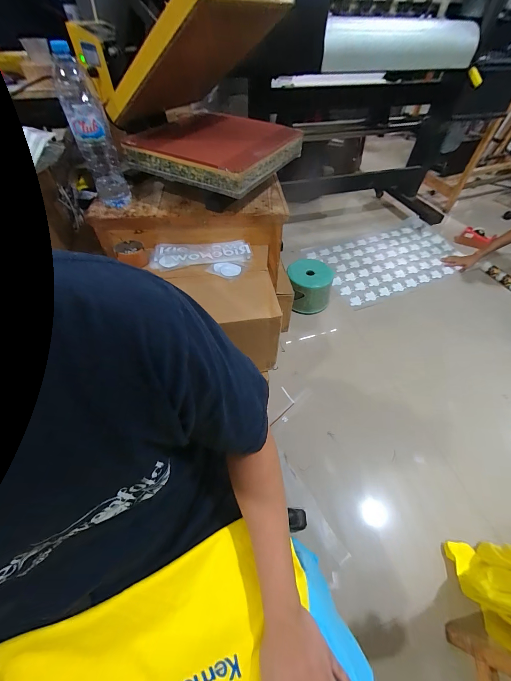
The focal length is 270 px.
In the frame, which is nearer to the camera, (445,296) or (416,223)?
(445,296)

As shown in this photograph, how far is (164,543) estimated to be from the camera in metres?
0.39

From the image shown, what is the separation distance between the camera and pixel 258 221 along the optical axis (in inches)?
31.64

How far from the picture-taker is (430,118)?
183.0 centimetres

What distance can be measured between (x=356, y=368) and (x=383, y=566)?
0.72 metres

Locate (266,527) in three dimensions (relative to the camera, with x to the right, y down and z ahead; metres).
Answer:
(0.015, 0.254, 0.365)

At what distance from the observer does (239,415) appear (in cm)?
31.8

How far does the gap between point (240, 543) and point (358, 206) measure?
2.71m

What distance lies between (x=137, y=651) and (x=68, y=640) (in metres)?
0.09

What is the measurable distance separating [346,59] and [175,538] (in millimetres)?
1797

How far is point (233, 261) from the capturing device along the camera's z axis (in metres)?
0.81

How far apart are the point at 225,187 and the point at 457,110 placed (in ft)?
6.11

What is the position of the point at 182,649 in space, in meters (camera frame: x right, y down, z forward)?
(-0.094, 0.400, 0.349)

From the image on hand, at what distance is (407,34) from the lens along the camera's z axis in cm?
118.6

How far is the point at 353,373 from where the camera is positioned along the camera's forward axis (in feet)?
4.13

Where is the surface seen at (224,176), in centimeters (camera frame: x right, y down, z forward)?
(-7.4, -39.6, 64.9)

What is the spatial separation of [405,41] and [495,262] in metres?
1.40

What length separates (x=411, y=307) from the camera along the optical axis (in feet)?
4.75

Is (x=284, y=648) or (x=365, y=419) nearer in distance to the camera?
(x=284, y=648)

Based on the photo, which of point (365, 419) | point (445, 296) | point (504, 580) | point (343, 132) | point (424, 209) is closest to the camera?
point (504, 580)

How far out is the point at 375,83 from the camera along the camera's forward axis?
1.44 m

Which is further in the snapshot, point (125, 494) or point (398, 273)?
point (398, 273)

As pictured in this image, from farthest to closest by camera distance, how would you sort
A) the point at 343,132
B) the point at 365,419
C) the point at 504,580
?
1. the point at 343,132
2. the point at 365,419
3. the point at 504,580
